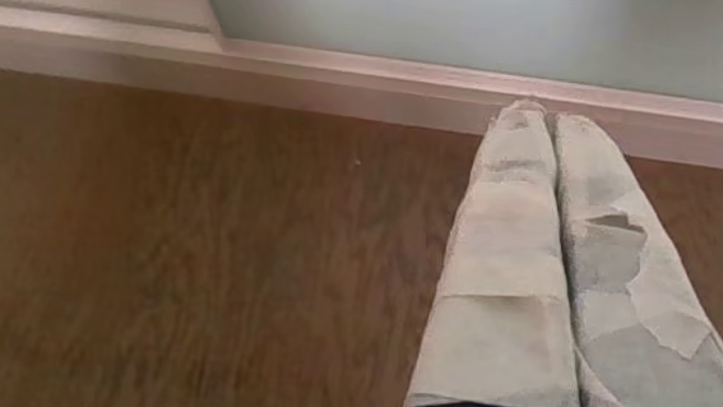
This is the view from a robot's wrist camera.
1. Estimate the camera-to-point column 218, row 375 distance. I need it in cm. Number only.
76.0
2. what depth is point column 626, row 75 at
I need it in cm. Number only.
70.2
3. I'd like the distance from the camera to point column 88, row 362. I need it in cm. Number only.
77.8
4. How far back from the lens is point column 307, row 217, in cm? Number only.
81.4
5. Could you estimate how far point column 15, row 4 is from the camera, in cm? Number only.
86.4
